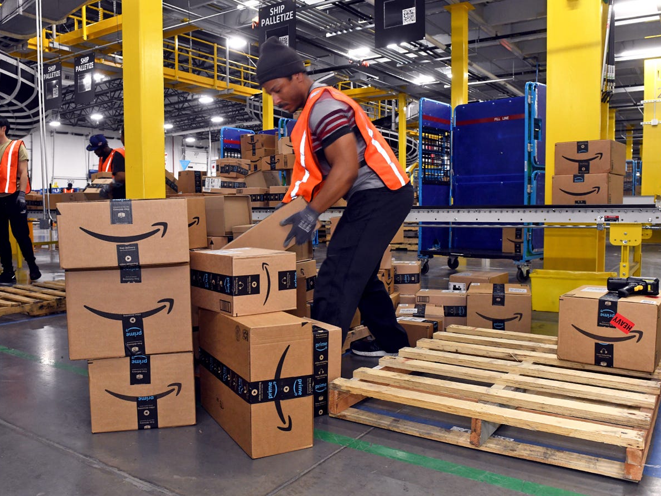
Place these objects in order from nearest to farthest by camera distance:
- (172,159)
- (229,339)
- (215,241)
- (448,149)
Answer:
(229,339) → (215,241) → (448,149) → (172,159)

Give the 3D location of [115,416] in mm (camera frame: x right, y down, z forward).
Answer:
(-959, 750, 2379)

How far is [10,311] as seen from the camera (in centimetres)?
474

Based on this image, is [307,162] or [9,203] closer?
[307,162]

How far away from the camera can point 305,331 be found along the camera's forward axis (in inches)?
86.1

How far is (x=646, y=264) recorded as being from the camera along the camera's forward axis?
960 cm

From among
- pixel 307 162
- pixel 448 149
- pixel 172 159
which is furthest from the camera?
pixel 172 159

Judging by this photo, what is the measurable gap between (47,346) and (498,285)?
11.4 feet

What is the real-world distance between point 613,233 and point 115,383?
366 centimetres

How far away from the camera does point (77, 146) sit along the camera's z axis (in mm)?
31671

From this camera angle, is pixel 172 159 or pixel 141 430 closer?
pixel 141 430

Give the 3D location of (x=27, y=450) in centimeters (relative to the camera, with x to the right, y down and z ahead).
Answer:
(-123, 82, 216)

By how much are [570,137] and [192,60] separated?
17.3m

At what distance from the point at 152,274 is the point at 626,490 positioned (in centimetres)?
202

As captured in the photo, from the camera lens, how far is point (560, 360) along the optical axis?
288cm

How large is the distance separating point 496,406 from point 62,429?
6.31 ft

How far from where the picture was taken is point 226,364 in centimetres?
233

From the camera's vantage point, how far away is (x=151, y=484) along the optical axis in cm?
189

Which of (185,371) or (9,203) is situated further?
(9,203)

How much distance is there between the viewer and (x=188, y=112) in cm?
2690

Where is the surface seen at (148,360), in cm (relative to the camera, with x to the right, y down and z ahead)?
(-81, 50, 239)

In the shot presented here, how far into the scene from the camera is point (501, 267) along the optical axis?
9.71m

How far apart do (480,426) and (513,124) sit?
21.3ft
